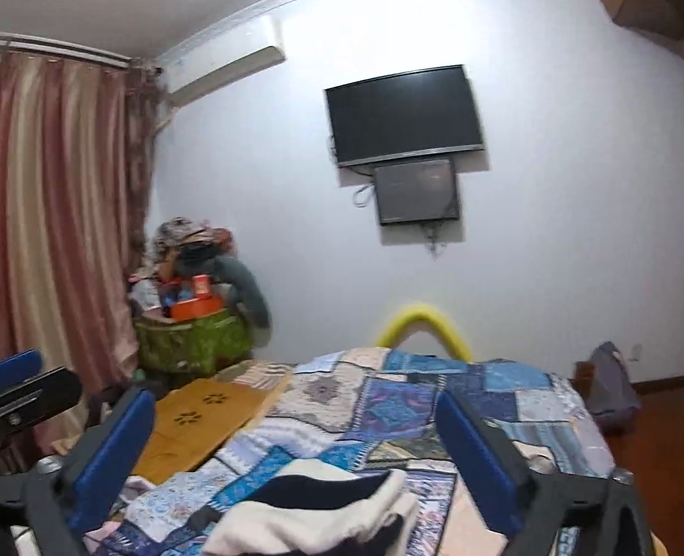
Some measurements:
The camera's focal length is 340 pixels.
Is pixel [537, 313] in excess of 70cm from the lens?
Yes
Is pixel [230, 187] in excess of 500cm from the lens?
No
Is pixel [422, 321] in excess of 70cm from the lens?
Yes
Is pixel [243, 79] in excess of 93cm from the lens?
Yes
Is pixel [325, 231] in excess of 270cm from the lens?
No
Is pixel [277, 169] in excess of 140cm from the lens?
Yes
